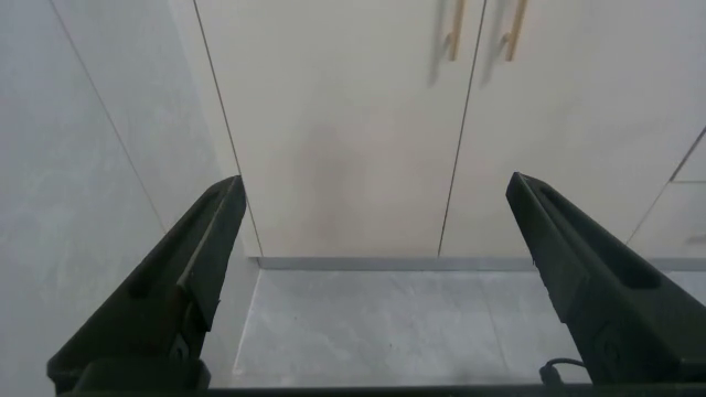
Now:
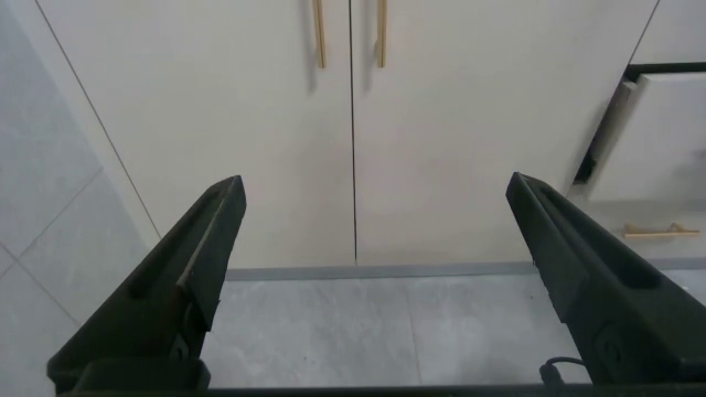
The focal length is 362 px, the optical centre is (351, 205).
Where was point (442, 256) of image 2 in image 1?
[521, 248]
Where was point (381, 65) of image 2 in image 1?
[508, 58]
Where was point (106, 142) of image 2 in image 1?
[223, 129]
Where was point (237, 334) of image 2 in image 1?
[320, 321]
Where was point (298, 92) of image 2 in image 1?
[419, 83]
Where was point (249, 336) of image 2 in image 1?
[332, 323]
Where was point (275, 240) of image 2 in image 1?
[363, 229]
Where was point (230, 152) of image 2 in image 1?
[340, 141]
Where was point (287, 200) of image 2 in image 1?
[384, 189]
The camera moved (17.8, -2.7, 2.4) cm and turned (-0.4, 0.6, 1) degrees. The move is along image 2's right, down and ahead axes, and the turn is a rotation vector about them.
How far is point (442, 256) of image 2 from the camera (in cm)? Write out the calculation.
Match in image 1: (521, 248)
Lens distortion: small
Corrected for the turn = (521, 248) rotated by (0.4, -0.6, -1) degrees = (517, 242)
Disparity in x = 517 - 442 = 75 px
Pixels from centre = 517 - 351 = 166 px
Depth = (focal length · move right - pixels from centre · move ahead) / disparity = (362 · 17.8 - 166 · 2.4) / 75 = (6443.6 - 398.4) / 75 = 6045.2 / 75 = 80.6 cm
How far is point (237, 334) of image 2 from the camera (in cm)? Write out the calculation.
Match in image 1: (320, 321)
Lens distortion: small
Corrected for the turn = (320, 321) rotated by (0.4, -0.6, -1) degrees = (318, 319)
Disparity in x = 318 - 237 = 81 px
Pixels from centre = 318 - 351 = -33 px
Depth = (focal length · move right - pixels from centre · move ahead) / disparity = (362 · 17.8 - (-33) · 2.4) / 81 = (6443.6 - (-79.2)) / 81 = 6522.8 / 81 = 80.5 cm
